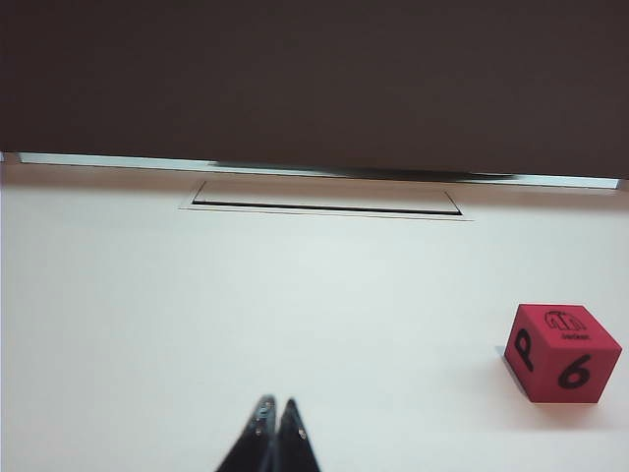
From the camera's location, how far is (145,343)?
1.176 feet

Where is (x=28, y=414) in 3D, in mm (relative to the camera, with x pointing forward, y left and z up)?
(292, 192, -116)

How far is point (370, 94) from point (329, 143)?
95mm

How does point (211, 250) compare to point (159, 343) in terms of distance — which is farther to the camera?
point (211, 250)

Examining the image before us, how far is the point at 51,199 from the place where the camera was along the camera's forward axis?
0.607 metres

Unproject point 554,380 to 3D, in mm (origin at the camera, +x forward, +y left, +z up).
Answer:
(314, -162, -100)

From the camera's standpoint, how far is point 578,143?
71.5cm

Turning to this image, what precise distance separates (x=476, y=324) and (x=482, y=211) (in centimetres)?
28.5

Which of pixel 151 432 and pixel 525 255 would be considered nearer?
pixel 151 432

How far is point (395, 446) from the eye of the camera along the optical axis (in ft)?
0.932

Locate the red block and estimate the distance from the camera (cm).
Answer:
[563, 352], 30.2 cm

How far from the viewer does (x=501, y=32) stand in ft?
2.092

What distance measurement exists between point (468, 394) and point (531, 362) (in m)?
0.051

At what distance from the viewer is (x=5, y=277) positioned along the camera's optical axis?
1.417 feet

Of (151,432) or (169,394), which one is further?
(169,394)

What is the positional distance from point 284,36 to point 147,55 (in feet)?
0.655

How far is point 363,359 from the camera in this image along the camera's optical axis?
0.354 meters

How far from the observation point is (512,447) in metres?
0.288
